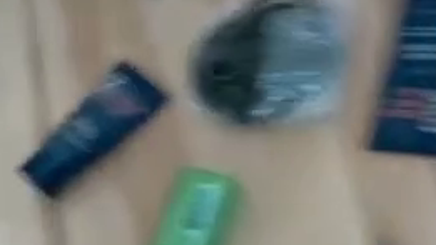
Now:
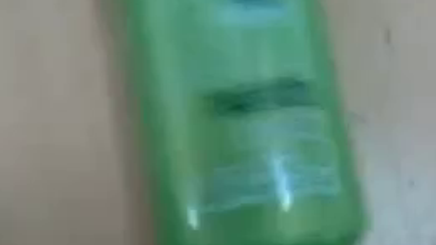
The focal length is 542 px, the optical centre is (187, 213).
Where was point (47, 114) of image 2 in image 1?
out of view
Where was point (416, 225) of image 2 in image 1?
out of view
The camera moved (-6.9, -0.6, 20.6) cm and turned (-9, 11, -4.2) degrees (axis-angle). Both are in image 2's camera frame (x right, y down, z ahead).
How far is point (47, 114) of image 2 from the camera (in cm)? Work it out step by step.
Match in image 1: out of view, so can't triangulate
Depth ≈ 11.8 cm
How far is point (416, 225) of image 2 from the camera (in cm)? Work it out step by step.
Match in image 1: out of view, so can't triangulate
Depth ≈ 11.1 cm
